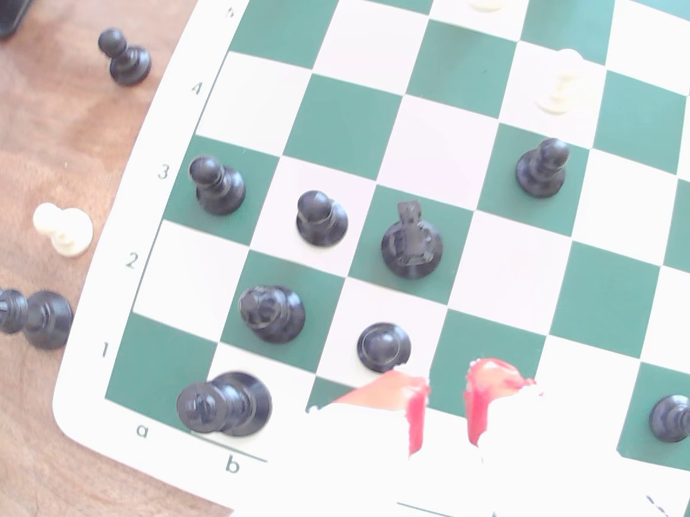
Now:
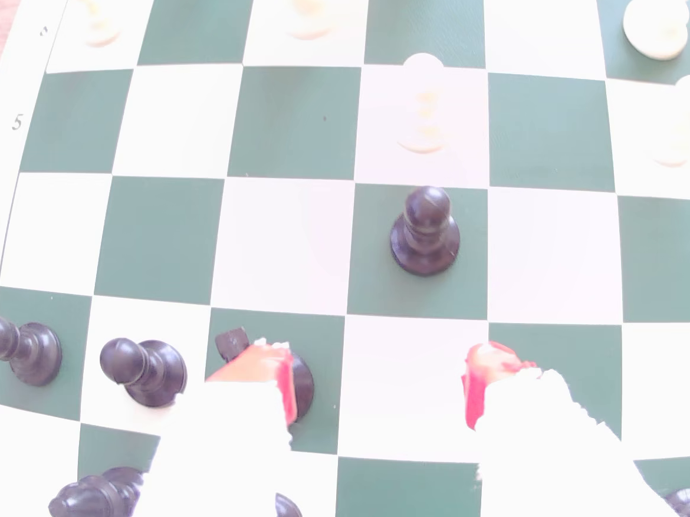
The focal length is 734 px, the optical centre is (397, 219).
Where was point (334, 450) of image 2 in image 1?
[442, 308]
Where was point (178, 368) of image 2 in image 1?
[343, 221]
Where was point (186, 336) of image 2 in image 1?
[353, 200]
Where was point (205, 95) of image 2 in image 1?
[394, 31]
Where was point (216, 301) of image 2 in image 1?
[381, 180]
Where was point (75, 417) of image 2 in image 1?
[246, 243]
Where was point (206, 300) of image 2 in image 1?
[374, 177]
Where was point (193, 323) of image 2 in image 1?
[361, 192]
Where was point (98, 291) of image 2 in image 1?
[287, 153]
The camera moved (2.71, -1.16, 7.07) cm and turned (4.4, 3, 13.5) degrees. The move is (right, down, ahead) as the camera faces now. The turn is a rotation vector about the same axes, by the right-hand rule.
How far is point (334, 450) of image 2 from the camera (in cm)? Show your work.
In image 1: (442, 308)
Lens distortion: too large to triangulate
Depth by eye ~ 17.4 cm
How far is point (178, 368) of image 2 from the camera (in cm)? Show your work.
In image 1: (343, 221)
Lens distortion: too large to triangulate
Depth by eye ~ 17.5 cm
